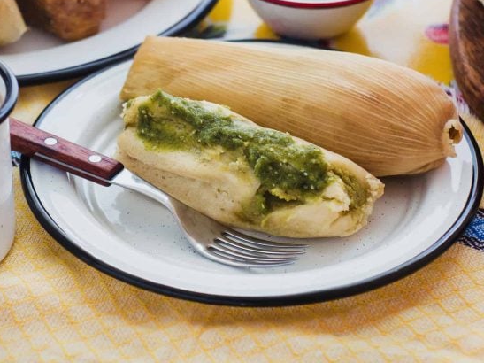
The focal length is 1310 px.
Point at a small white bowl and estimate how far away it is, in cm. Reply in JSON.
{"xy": [313, 10], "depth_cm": 70.2}
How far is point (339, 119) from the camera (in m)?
0.597
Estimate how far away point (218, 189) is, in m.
0.572
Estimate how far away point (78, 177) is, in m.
0.611
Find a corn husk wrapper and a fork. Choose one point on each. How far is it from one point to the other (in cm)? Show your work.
Corn husk wrapper: at (310, 98), depth ≈ 60.6 cm
Fork: at (188, 217), depth ≈ 58.2 cm
Offset across the image ≈ 7.9 cm
Depth offset = 60.6 - 58.2 = 2.4 cm
Straight-line distance = √(offset across the image² + depth offset²) = √(7.9² + 2.4²) = 8.3 cm
